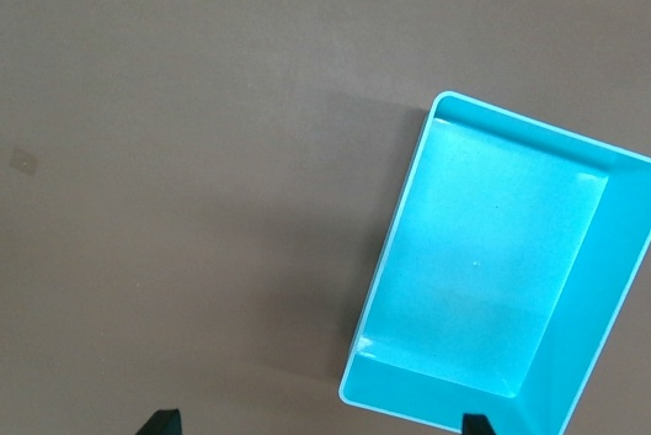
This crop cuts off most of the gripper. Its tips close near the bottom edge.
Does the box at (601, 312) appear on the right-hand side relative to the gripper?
Yep.

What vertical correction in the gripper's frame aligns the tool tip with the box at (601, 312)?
41 mm down.

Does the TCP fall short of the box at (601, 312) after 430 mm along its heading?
Nope.

